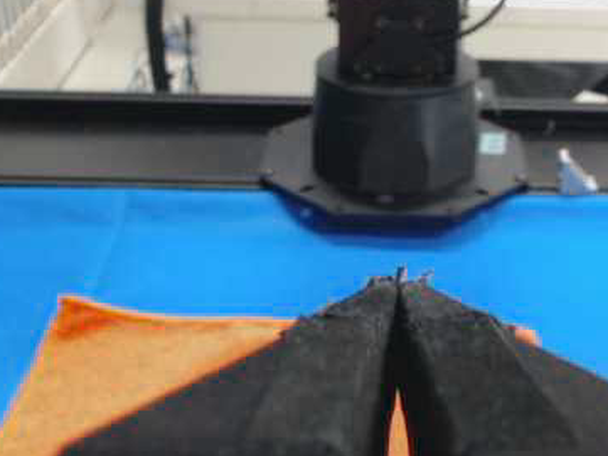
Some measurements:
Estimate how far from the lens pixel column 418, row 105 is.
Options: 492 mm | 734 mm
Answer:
734 mm
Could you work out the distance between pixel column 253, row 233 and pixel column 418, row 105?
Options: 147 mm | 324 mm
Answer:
147 mm
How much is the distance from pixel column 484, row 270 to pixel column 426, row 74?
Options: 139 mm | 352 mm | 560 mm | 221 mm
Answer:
139 mm
